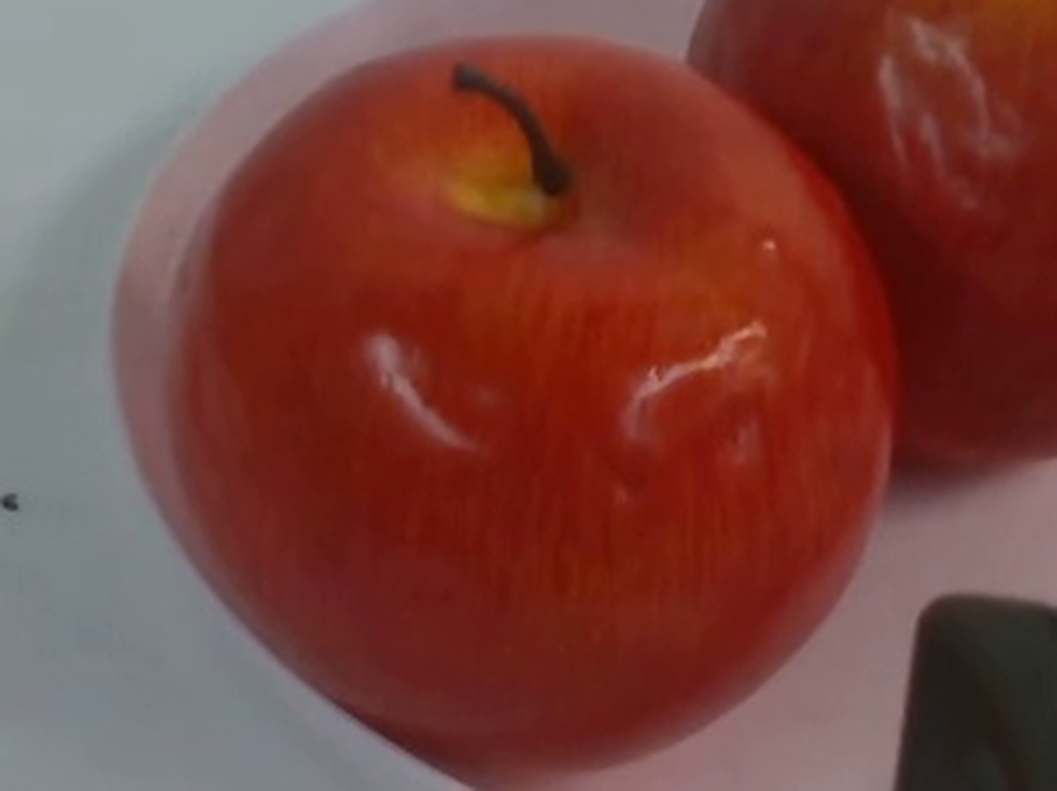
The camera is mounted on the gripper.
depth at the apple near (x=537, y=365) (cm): 20.1
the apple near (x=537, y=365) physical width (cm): 7.5
